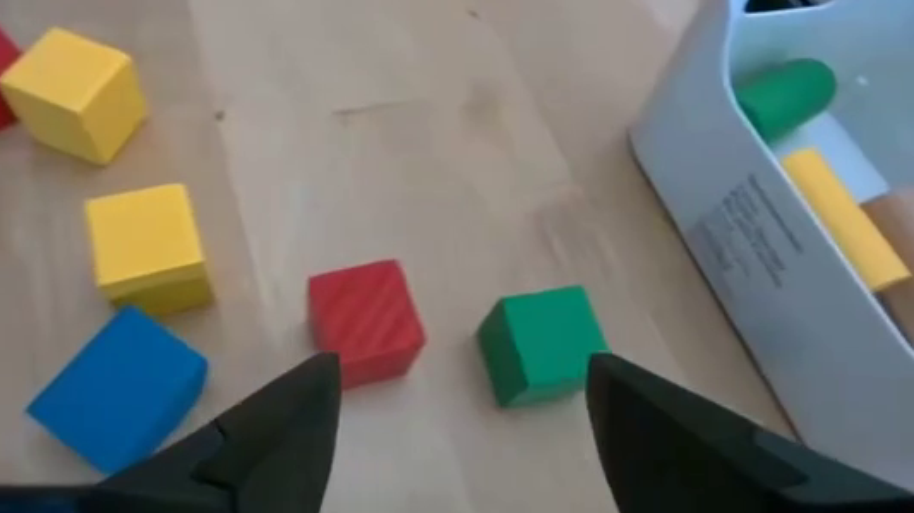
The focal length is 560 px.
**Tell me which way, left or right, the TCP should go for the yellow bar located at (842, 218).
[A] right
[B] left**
A

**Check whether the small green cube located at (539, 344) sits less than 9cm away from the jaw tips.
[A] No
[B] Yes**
B

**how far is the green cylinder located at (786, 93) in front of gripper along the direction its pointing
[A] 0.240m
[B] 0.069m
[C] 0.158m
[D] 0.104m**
C

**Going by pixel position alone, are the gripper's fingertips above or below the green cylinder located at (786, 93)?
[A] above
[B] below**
B

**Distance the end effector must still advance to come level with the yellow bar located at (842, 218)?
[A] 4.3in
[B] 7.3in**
A

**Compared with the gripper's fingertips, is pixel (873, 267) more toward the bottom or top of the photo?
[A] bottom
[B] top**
B

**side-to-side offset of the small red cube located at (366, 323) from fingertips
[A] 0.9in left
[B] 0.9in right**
A

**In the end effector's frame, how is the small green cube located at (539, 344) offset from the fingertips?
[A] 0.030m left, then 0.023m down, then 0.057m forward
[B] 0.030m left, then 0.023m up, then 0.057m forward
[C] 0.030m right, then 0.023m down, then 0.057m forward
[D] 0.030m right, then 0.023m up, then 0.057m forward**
C

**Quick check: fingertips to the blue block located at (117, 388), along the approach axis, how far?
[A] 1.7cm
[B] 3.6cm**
B

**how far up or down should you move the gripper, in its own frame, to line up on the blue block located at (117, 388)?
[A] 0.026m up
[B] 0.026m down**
B

